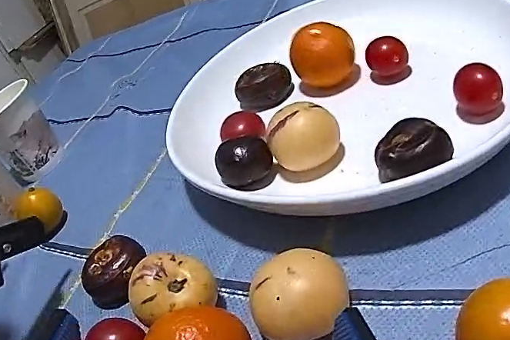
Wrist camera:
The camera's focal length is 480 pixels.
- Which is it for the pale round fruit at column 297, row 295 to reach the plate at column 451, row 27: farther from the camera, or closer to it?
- Farther.
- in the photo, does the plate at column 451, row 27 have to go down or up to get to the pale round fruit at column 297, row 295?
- Down.
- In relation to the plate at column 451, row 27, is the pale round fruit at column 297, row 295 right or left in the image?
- Left.
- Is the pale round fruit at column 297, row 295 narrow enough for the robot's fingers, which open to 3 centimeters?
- No.
